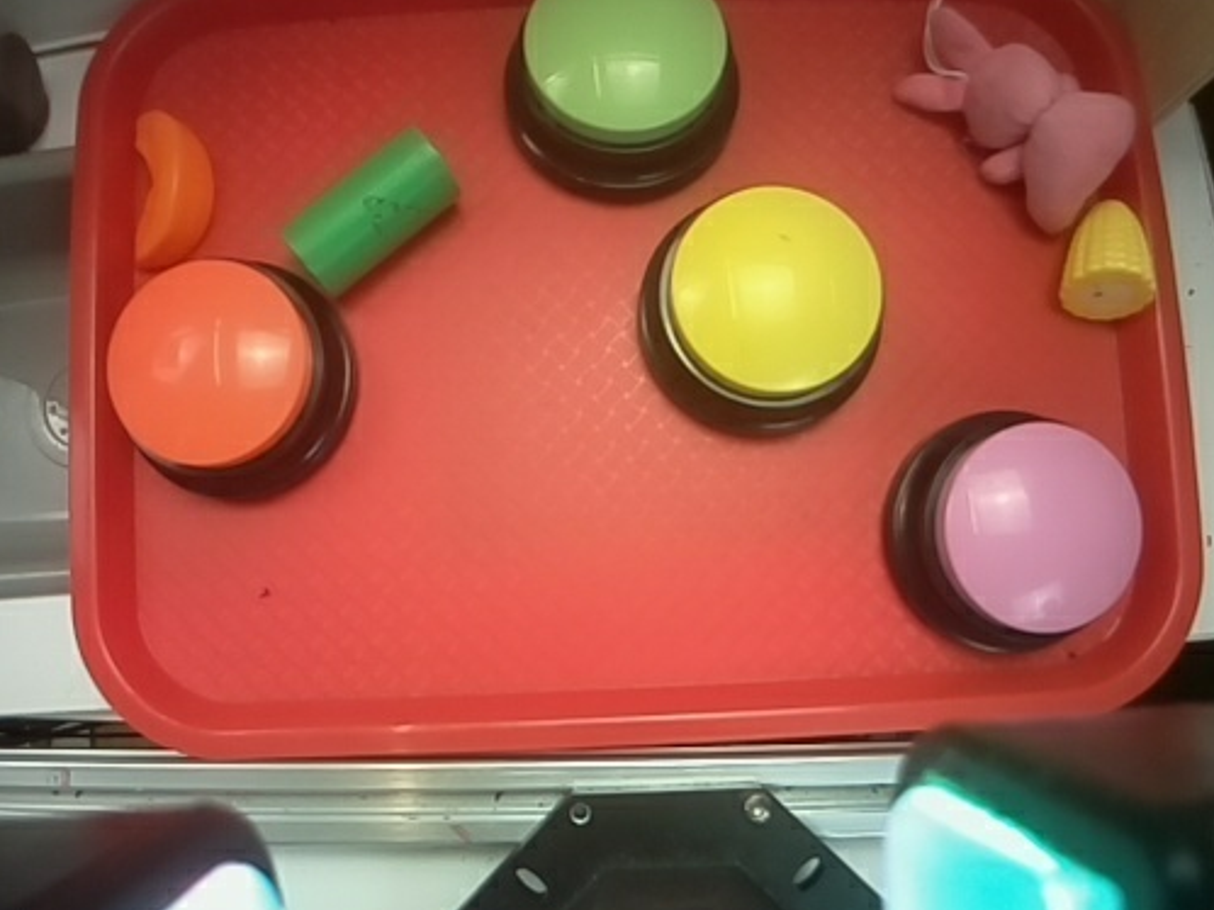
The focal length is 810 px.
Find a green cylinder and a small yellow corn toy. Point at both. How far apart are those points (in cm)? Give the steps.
Green cylinder: at (371, 210), depth ≈ 27.5 cm
Small yellow corn toy: at (1110, 263), depth ≈ 28.5 cm
Difference in the image plane ≈ 26.9 cm
Depth difference = 28.5 - 27.5 = 1.0 cm
Distance = sqrt(difference in the image plane^2 + depth difference^2) = sqrt(26.9^2 + 1.0^2) = 26.9 cm
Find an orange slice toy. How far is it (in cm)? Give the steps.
Position in the image: (169, 186)
Opposite edges: (144, 192), (215, 192)
Span in the image = 215 - 144 = 71 px
True span ≈ 2.6 cm
Depth = focal length * true span / span in the image = 810 * 2.6 / 71 = 29.7 cm
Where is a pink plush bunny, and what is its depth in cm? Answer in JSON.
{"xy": [1025, 108], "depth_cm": 28.3}
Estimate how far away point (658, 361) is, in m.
0.29
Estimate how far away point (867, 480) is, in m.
0.30
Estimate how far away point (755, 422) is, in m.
0.29
